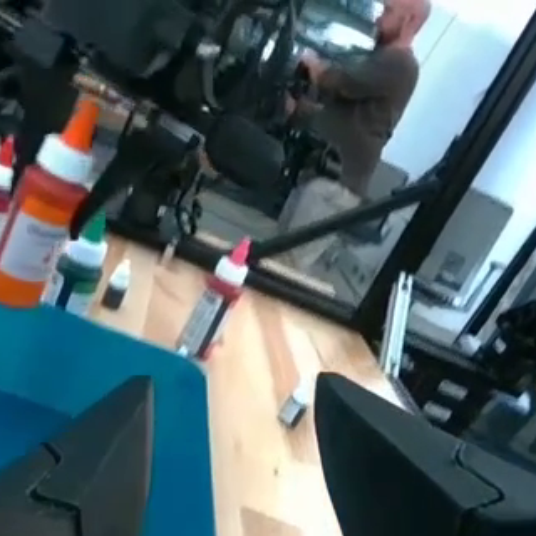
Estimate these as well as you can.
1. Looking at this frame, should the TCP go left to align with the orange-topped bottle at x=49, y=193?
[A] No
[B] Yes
[B]
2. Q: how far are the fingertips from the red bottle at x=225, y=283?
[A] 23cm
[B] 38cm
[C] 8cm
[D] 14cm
[B]
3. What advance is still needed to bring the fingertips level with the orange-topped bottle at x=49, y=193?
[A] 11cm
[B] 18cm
[B]
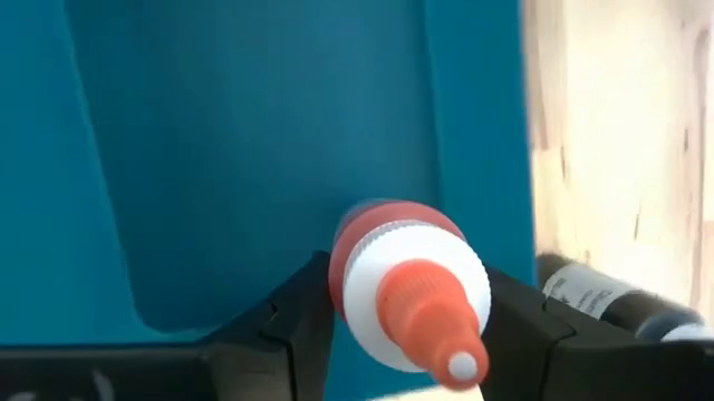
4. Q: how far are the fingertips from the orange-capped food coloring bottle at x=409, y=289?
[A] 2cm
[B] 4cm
[B]
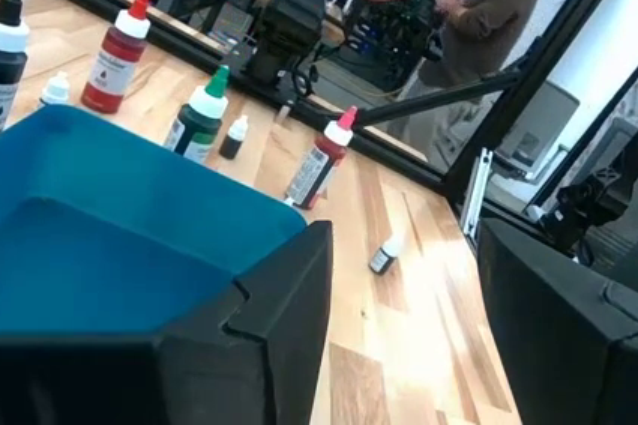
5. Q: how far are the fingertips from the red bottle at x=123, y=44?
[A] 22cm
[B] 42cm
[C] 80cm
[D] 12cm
[B]
